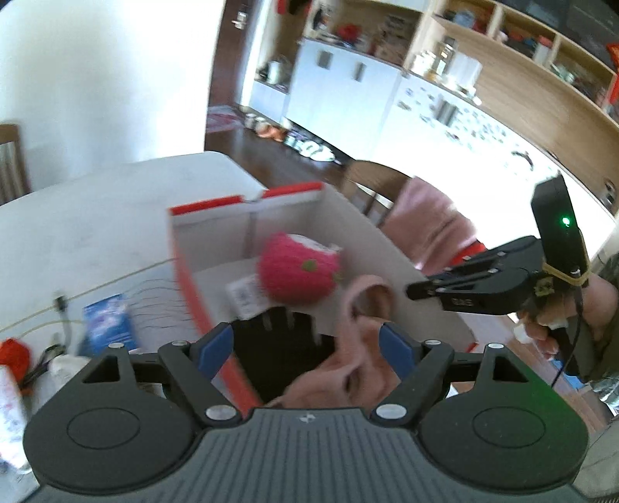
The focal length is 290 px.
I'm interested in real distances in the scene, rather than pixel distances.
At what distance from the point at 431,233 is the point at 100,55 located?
1.26 m

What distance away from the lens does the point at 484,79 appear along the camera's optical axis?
141.6cm

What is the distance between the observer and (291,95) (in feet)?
7.71

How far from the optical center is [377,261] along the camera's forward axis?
332mm

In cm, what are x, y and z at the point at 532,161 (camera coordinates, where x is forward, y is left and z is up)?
(119.2, -127.2, 53.5)

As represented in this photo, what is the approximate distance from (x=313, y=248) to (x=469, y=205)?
1.65m

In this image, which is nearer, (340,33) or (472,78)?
(472,78)

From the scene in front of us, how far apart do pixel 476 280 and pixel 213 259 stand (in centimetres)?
30.1

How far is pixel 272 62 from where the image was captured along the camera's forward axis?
242.9cm

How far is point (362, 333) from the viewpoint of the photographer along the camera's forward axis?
275 mm

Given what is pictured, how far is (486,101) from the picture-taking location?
1.48 m

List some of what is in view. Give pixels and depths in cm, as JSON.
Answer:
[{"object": "pink cloth hat", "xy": [360, 348], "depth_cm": 25.6}, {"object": "black glove", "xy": [286, 341], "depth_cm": 31.6}, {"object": "white cardboard box", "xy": [371, 248], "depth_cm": 33.5}]

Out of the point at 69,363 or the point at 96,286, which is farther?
the point at 96,286

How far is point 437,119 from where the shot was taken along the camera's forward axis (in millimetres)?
1537

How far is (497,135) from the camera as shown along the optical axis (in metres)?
1.29

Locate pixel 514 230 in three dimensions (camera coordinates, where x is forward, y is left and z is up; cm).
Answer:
(141.2, -125.3, 15.9)

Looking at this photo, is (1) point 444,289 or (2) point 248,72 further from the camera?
(2) point 248,72

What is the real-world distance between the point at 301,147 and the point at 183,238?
89.84 inches
